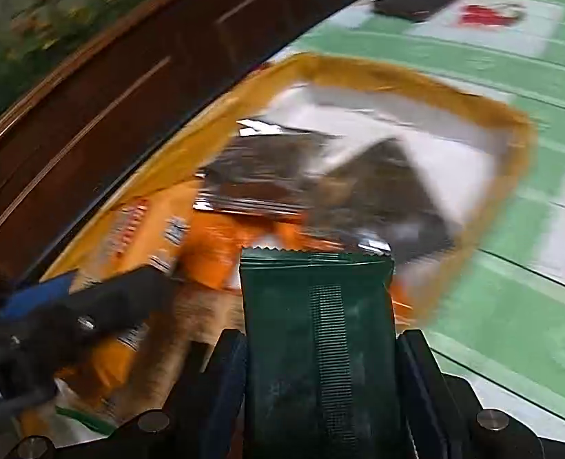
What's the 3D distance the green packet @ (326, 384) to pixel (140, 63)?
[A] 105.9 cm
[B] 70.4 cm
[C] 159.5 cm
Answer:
[A] 105.9 cm
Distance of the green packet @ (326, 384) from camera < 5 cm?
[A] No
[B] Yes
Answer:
[A] No
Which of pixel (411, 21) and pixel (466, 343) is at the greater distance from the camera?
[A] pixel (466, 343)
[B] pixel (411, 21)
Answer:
[B] pixel (411, 21)
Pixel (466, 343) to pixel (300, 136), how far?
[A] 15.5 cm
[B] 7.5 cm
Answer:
[A] 15.5 cm
